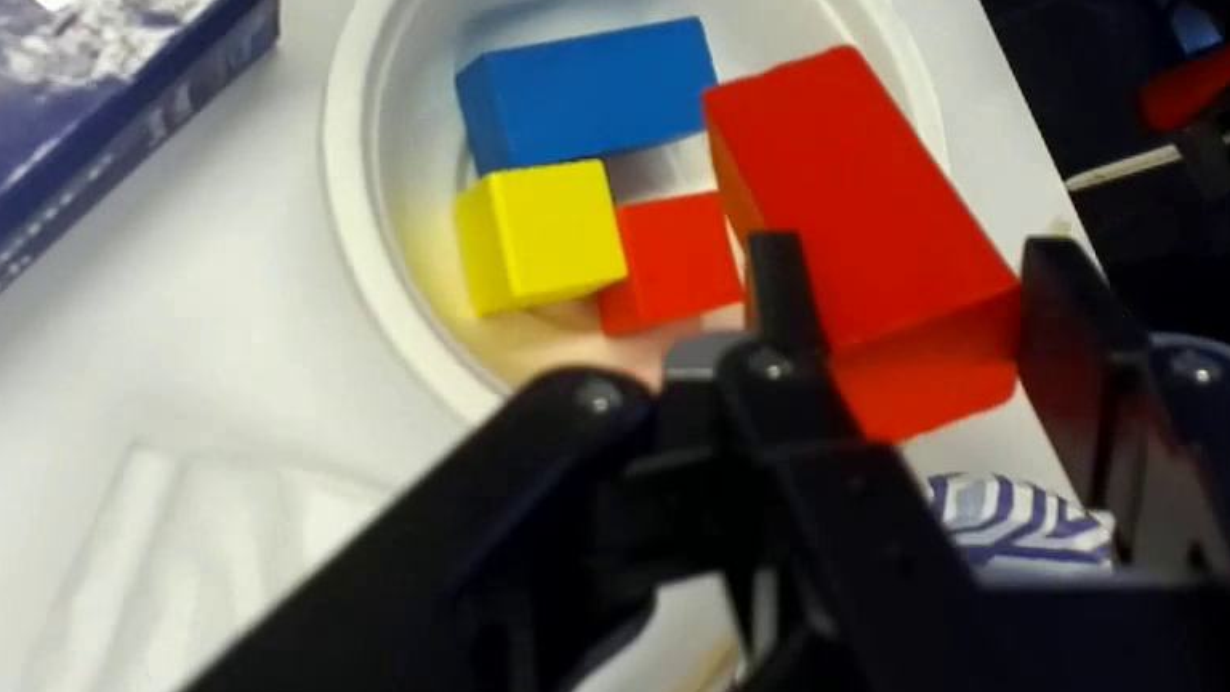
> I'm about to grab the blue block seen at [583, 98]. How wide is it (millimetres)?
30 mm
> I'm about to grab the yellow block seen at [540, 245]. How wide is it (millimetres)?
38 mm
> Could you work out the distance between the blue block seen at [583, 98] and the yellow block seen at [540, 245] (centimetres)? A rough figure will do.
4 cm
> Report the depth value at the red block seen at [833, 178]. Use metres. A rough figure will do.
0.18 m
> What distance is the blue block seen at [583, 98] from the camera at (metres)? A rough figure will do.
0.29 m
